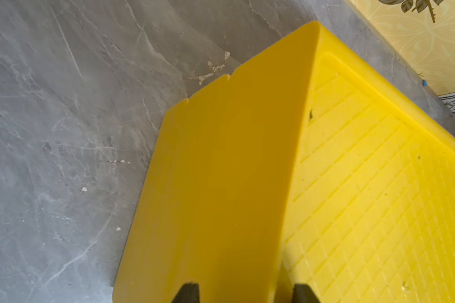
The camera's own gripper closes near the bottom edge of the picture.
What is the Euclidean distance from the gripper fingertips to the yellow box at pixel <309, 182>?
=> 4.8 cm
